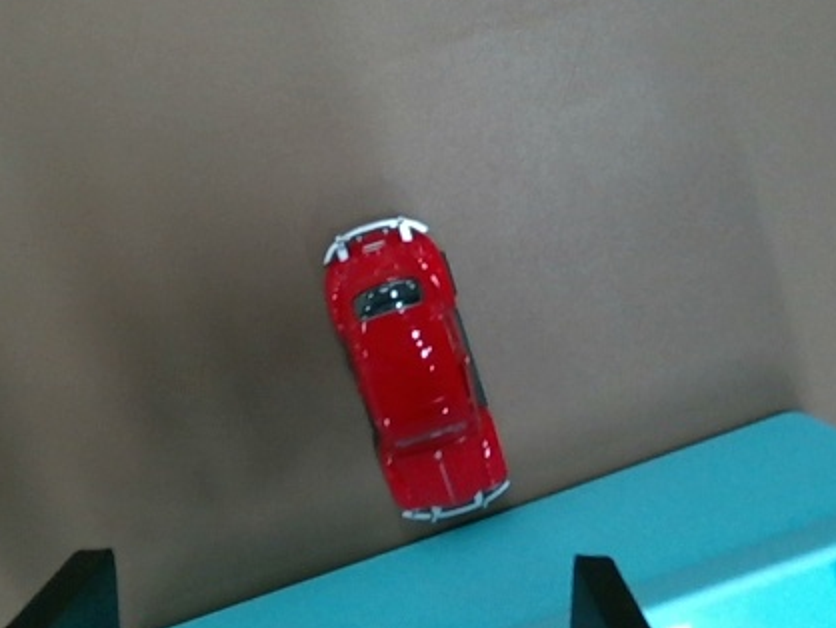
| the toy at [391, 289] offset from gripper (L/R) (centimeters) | right: 0.8 |
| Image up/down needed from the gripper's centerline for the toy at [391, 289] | up |
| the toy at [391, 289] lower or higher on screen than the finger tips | higher |
